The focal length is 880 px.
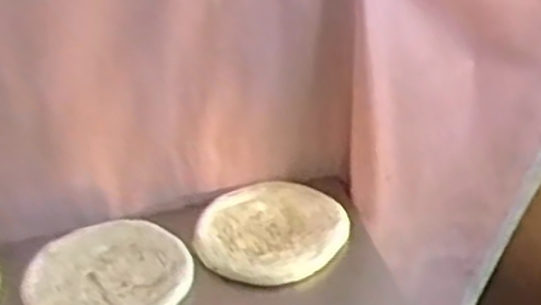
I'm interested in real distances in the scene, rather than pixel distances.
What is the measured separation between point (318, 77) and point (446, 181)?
0.184 m

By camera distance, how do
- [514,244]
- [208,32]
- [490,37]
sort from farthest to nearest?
[514,244]
[490,37]
[208,32]

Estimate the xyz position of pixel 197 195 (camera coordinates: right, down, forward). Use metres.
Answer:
(-0.069, 0.041, 0.831)

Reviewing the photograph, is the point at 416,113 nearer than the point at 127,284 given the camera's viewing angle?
No

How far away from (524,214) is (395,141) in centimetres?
20.7

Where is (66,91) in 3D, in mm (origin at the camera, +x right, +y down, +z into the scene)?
(-161, -48, 710)

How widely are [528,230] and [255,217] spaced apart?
12.77 inches

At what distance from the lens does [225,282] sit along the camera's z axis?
27.78 inches

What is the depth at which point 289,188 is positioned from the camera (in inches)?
31.37

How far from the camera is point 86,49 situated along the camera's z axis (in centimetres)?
67.7

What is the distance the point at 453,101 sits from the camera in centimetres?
79.7

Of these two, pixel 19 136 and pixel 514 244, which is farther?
pixel 514 244

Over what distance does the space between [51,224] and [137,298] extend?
0.144m

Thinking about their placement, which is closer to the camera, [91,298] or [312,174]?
[91,298]

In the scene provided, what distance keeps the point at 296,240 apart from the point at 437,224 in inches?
6.58

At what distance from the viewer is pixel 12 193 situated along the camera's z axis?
30.21 inches

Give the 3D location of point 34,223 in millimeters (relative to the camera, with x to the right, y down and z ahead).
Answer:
(-208, 62, 790)

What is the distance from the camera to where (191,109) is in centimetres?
76.1

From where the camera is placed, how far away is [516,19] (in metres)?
0.780

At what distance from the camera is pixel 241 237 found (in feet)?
2.457

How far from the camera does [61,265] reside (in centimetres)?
73.2

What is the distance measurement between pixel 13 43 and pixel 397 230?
1.246 feet

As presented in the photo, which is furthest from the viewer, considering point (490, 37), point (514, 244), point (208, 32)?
point (514, 244)
